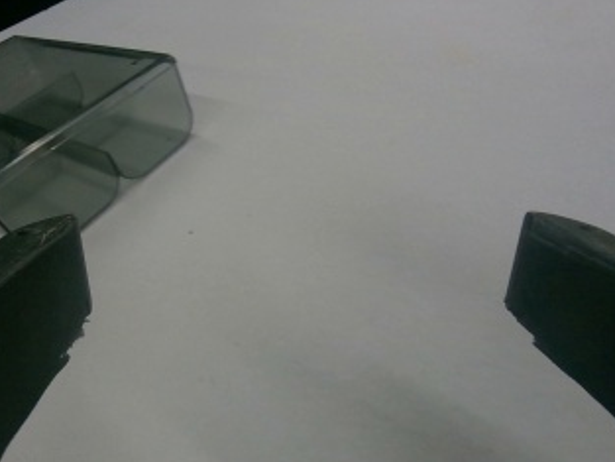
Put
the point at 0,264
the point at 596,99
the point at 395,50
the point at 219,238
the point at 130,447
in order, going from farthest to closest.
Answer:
1. the point at 395,50
2. the point at 596,99
3. the point at 219,238
4. the point at 130,447
5. the point at 0,264

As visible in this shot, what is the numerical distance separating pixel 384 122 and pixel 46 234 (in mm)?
196

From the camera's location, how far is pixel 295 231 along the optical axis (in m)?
0.190

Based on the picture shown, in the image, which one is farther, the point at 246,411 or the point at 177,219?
the point at 177,219

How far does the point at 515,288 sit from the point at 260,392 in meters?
0.088

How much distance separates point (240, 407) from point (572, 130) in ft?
0.635

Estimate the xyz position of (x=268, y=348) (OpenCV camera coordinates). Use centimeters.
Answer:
(-1.4, 4.2, 15.1)

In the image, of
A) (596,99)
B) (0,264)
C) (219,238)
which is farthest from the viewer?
(596,99)

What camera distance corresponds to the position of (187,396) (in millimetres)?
142

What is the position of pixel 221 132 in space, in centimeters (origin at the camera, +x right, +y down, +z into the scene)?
(-5.3, -6.0, 25.6)

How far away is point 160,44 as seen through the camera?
376 millimetres

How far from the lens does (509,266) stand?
164mm

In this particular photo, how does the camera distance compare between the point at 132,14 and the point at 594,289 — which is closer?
the point at 594,289

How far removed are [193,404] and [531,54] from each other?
266 millimetres

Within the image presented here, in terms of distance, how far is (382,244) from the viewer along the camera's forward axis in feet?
0.587

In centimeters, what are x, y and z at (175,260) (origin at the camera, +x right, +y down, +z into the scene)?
(-5.9, 1.3, 18.7)

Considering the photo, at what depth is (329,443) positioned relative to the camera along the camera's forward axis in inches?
5.01

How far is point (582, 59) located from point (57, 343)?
0.290m

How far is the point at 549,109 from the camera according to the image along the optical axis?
0.226 metres

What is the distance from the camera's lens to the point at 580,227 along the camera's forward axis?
0.268 ft

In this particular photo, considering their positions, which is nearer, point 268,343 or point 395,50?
point 268,343

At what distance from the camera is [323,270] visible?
0.569ft

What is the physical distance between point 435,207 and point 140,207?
14.5 cm
